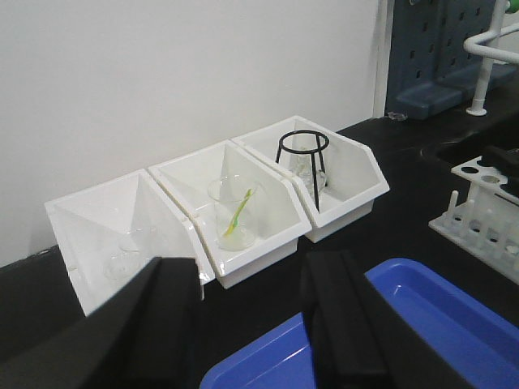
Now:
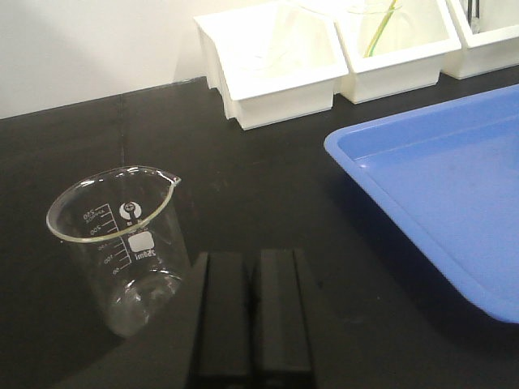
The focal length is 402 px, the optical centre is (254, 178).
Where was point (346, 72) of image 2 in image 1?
[213, 277]
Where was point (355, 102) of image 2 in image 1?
[226, 287]
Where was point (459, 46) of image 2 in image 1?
[310, 228]
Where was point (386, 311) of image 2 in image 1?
out of view
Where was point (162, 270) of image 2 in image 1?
out of view
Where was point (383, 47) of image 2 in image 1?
[245, 215]
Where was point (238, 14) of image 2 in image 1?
[96, 191]
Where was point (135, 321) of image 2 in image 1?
out of view
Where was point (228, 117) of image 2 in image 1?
hidden
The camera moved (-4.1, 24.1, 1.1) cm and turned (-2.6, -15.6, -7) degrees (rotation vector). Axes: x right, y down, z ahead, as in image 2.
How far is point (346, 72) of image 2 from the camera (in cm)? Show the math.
Match in image 1: (213, 277)
Lens distortion: small
With the camera's turn undone = (213, 277) rotated by (2.6, 15.6, 7) degrees = (312, 259)
Shift in y = 259 - 72 = 187 px
Pixels from centre = 259 - 178 = 81 px
Depth = (focal length * move down - pixels from centre * move ahead) / shift = (402 * 24.1 - 81 * 1.1) / 187 = (9688.2 - 89.1) / 187 = 9599.1 / 187 = 51.3 cm
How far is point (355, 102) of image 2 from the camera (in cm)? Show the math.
Match in image 1: (226, 287)
Lens distortion: small
With the camera's turn undone = (226, 287) rotated by (2.6, 15.6, 7) degrees = (324, 271)
Shift in y = 271 - 102 = 169 px
Pixels from centre = 271 - 178 = 93 px
Depth = (focal length * move down - pixels from centre * move ahead) / shift = (402 * 24.1 - 93 * 1.1) / 169 = (9688.2 - 102.3) / 169 = 9585.9 / 169 = 56.7 cm
